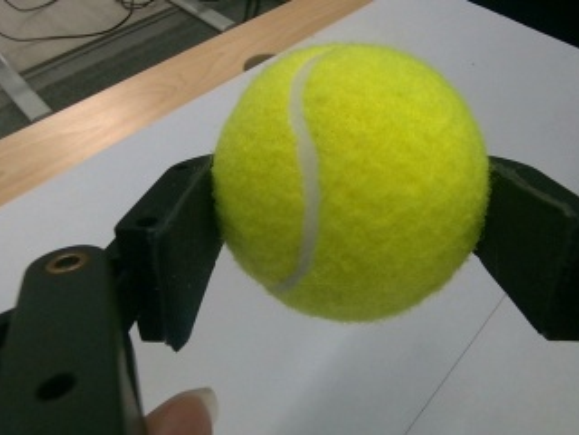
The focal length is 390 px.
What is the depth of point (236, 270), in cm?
25.6
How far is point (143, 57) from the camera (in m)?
1.539
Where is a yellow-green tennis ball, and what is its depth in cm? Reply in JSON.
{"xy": [350, 160], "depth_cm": 8.0}
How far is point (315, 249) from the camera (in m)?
0.086
